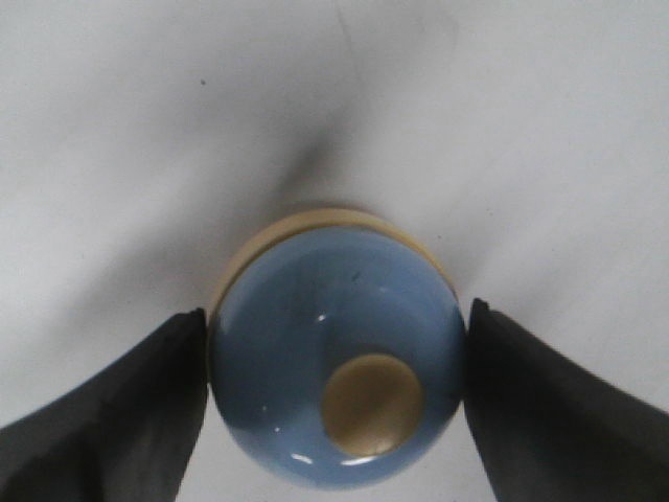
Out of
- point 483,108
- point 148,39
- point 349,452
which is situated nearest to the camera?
point 349,452

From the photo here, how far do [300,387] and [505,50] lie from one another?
0.12 meters

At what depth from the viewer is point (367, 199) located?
15.6 centimetres

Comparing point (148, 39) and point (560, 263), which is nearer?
point (148, 39)

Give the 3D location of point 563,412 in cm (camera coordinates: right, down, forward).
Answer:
(3.5, 2.8, 7.9)

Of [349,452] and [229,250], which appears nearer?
[349,452]

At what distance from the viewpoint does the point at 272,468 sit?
0.10 m

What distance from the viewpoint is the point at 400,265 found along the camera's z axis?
0.10 meters

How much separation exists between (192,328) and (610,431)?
77mm

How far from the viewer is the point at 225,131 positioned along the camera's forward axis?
146 mm

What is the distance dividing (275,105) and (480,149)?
0.07m

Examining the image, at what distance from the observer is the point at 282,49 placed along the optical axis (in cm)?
14.7

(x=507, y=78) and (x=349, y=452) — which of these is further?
(x=507, y=78)

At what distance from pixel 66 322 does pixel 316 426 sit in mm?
85

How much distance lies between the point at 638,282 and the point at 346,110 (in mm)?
117

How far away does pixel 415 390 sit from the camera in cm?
9.6

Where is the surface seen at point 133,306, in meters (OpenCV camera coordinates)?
(-0.057, 0.022, 0.145)

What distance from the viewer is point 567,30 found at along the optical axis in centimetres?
16.4

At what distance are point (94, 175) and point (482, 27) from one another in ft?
0.40

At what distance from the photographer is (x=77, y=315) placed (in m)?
0.14

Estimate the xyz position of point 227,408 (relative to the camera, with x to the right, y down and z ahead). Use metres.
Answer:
(-0.021, 0.036, 0.102)

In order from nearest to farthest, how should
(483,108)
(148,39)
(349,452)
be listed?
(349,452) → (148,39) → (483,108)

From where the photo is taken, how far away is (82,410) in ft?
0.24
